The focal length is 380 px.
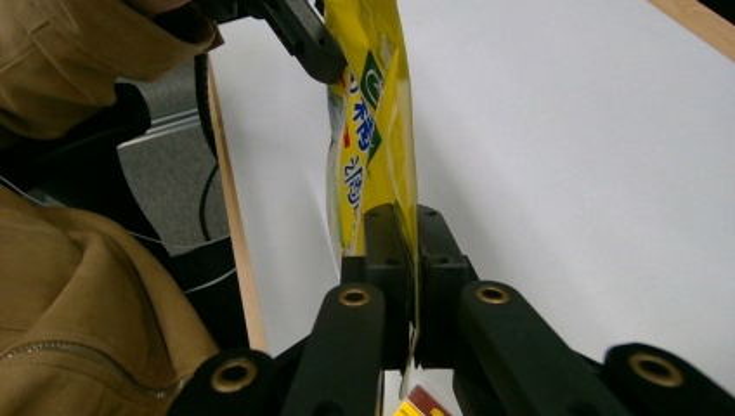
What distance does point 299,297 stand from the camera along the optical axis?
0.293 metres

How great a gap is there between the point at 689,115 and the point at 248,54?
46.2 centimetres

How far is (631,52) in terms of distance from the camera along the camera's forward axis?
398mm

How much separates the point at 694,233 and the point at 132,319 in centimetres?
44.5

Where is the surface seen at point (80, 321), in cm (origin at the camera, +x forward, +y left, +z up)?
(25.9, 19.8, -7.9)

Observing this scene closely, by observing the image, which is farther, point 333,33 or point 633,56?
point 633,56

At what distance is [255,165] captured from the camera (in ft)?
1.192

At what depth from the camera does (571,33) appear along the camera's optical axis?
421mm

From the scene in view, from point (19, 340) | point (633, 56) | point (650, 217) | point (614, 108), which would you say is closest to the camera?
point (19, 340)

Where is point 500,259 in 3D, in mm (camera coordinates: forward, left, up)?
(294, -104, -40)

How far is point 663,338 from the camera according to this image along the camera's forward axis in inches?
10.04

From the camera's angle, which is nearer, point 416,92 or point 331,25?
point 331,25

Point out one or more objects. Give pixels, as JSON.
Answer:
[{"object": "yellow film", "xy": [373, 130]}]

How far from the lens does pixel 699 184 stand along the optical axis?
12.28 inches

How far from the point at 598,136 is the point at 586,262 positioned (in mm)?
132

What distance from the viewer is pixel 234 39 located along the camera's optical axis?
1.525 ft

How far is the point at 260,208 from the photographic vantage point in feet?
1.108
